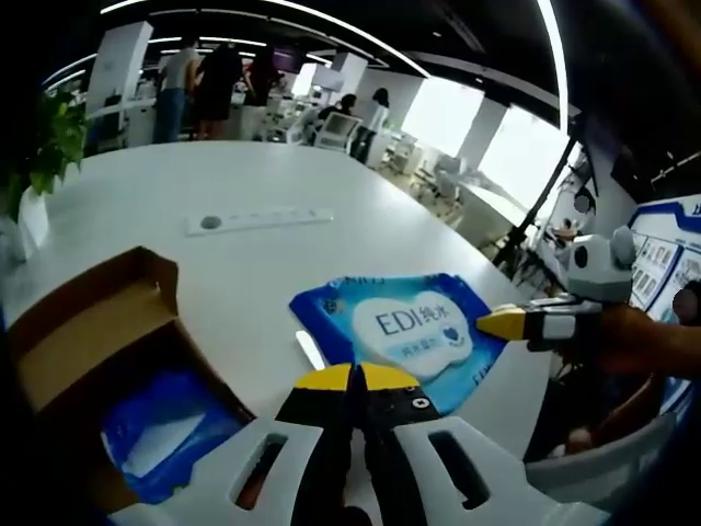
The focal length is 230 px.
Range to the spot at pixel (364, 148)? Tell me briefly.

The camera sees the spot at pixel (364, 148) at a depth of 3.439 m.

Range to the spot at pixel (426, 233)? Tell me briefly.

The camera sees the spot at pixel (426, 233) at a depth of 0.619 m.

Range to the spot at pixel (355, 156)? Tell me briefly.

The camera sees the spot at pixel (355, 156) at a depth of 3.472 m.

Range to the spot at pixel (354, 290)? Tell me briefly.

The camera sees the spot at pixel (354, 290) at a depth of 0.166 m.

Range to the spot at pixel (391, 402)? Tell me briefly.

The camera sees the spot at pixel (391, 402) at a depth of 0.072 m.

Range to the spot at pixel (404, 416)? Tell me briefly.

The camera sees the spot at pixel (404, 416) at a depth of 0.063 m.

